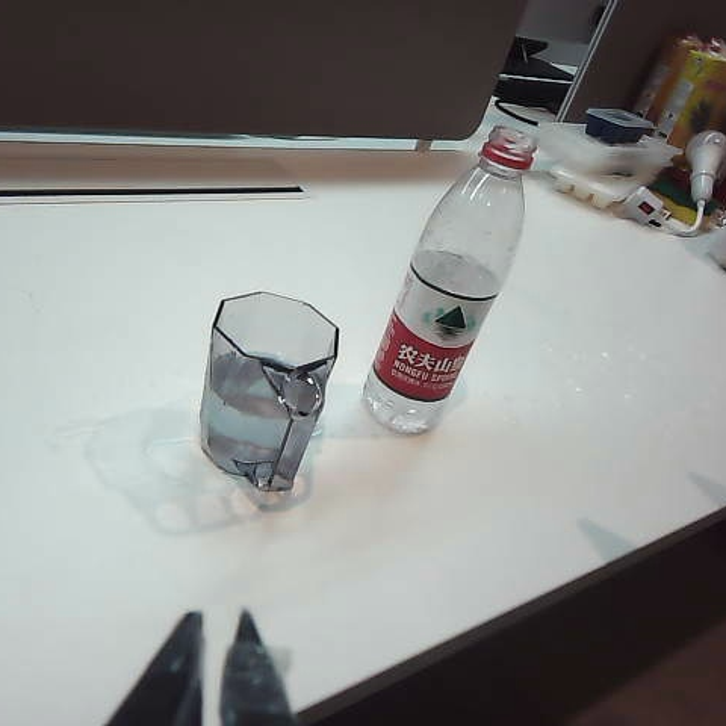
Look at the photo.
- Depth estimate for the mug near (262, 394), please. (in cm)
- about 40 cm
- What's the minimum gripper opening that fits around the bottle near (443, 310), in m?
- about 0.06 m
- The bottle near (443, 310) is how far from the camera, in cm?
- about 46 cm
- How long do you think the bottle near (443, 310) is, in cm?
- about 22 cm
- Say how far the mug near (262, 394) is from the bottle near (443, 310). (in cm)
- about 14 cm
